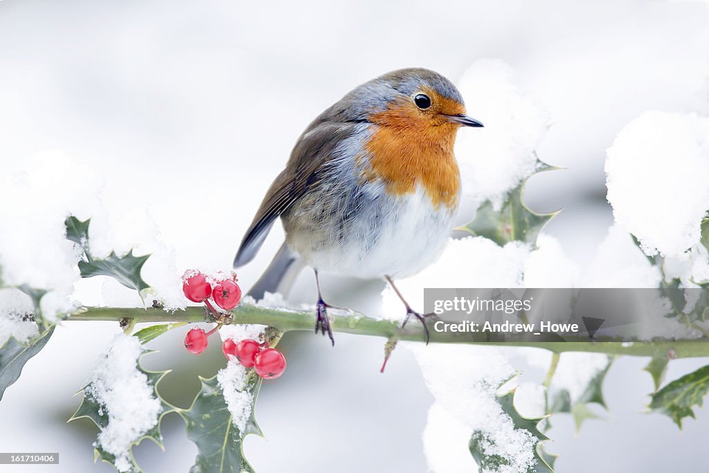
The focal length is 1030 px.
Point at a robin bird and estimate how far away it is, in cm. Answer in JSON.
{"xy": [365, 187], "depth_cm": 40.1}
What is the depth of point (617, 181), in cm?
34.3
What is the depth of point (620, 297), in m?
0.37
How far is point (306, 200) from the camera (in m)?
0.42
